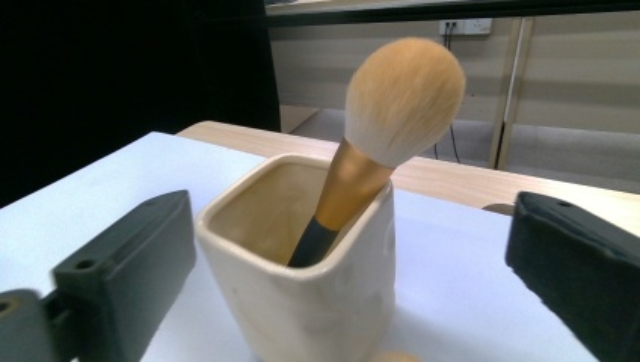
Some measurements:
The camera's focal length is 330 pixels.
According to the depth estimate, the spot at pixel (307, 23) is 1080 mm from the camera.
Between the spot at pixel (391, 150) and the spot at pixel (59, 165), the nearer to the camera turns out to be the spot at pixel (391, 150).
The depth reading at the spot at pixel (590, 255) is 64 mm.
